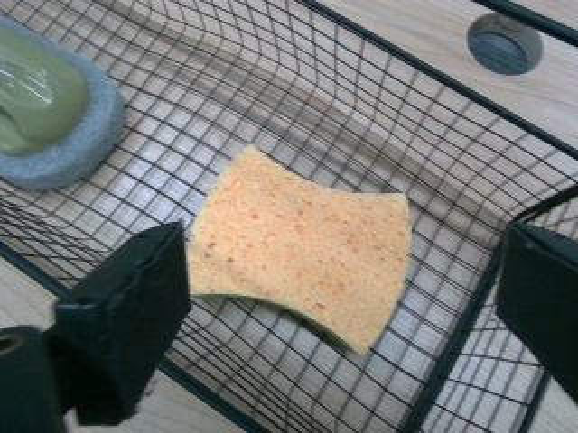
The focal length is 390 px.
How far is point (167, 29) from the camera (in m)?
0.250
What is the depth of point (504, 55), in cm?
27.5
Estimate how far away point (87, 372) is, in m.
0.062
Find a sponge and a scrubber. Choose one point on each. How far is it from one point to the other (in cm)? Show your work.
Sponge: at (307, 248), depth ≈ 18.0 cm
Scrubber: at (9, 89), depth ≈ 18.8 cm
Offset in the image plane ≈ 16.3 cm
Depth offset = 18.8 - 18.0 = 0.8 cm
Total distance = √(offset in the image plane² + depth offset²) = √(16.3² + 0.8²) = 16.3 cm
